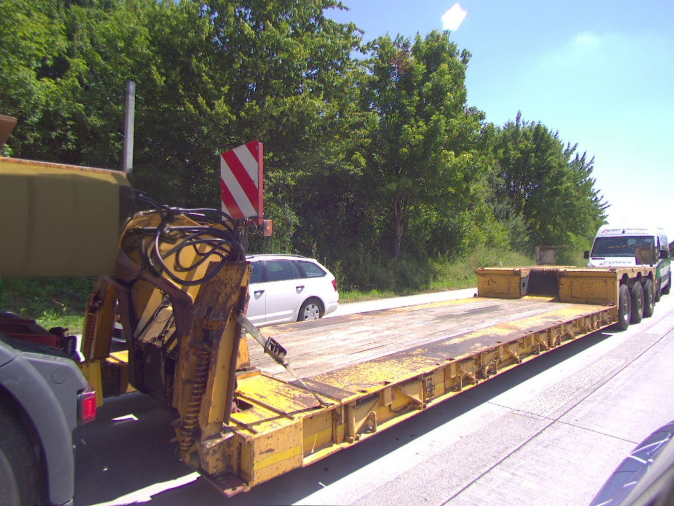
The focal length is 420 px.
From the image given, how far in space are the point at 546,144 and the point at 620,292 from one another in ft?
102

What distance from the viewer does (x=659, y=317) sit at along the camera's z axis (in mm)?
10141

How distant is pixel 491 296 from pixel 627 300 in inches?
97.8

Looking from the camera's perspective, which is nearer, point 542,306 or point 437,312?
point 437,312

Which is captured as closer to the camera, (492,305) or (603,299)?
(492,305)

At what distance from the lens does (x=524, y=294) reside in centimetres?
953

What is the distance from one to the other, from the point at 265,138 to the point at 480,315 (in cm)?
507

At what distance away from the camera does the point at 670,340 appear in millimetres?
7527

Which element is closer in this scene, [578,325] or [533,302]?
[578,325]

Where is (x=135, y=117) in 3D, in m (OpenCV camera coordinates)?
(-1.17, -0.76, 2.32)

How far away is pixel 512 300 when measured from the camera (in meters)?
8.57

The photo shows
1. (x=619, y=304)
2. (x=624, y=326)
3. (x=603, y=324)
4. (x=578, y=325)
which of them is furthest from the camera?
(x=624, y=326)

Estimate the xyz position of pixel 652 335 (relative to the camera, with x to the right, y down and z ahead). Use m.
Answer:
(5.62, 1.41, 7.98)

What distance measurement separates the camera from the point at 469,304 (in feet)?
26.0

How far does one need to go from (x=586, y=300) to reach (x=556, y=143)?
31870mm

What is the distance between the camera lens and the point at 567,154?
4177 cm

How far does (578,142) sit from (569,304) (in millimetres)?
40049

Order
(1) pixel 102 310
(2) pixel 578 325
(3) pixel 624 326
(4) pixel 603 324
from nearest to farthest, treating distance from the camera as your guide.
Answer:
(1) pixel 102 310 → (2) pixel 578 325 → (4) pixel 603 324 → (3) pixel 624 326

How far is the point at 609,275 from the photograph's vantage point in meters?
8.42

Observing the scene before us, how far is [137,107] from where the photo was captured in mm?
2328

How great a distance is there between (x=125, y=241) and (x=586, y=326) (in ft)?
23.0

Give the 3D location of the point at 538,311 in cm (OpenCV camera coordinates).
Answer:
(318, 89, 692)

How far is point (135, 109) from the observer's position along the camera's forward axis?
231 centimetres
